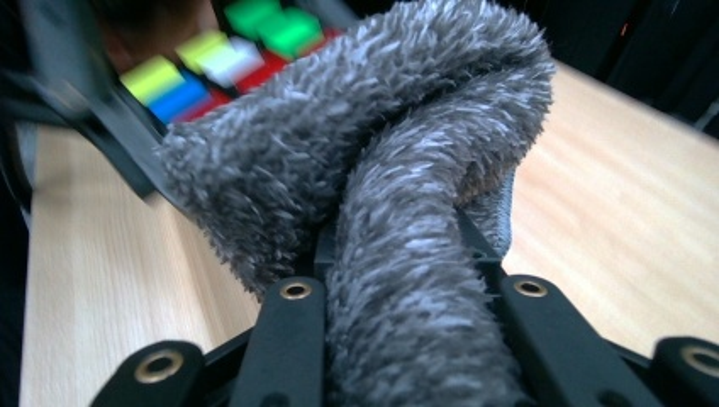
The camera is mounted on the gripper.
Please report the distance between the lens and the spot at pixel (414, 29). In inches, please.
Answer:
3.5 inches
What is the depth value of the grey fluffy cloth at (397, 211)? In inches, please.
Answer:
3.0 inches
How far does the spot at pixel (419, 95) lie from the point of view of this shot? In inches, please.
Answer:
3.6 inches
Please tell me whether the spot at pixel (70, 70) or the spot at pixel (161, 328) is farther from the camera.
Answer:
the spot at pixel (161, 328)
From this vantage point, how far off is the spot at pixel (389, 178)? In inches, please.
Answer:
3.2 inches
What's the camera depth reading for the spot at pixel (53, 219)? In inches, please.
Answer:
9.6 inches
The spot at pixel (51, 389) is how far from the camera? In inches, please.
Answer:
6.8 inches
